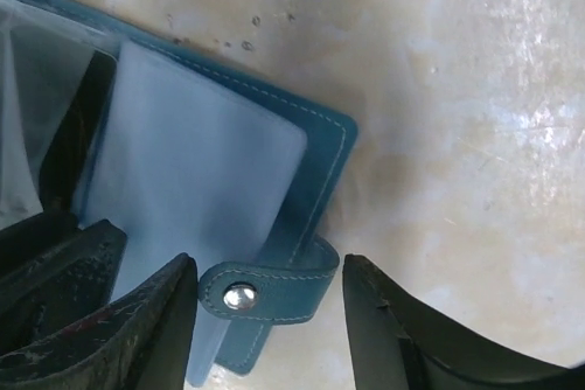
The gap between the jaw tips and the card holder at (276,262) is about 0.9cm.
